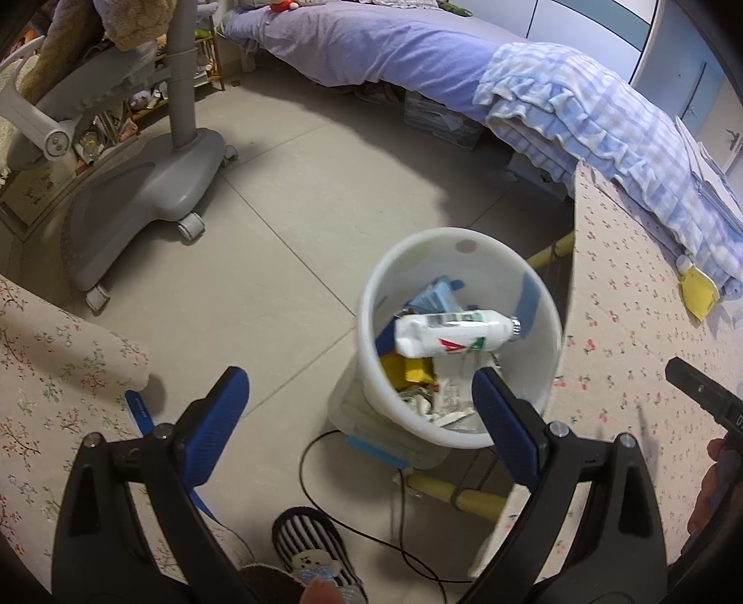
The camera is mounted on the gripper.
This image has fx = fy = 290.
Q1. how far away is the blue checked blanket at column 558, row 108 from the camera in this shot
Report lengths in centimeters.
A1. 31.8 centimeters.

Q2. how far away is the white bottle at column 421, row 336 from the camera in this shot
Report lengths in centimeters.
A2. 23.9 centimeters.

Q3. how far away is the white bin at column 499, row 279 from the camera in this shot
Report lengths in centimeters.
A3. 26.9 centimeters.

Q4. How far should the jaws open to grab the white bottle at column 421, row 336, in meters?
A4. 0.035 meters.

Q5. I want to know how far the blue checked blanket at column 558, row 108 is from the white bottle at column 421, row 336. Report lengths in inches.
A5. 17.9 inches.

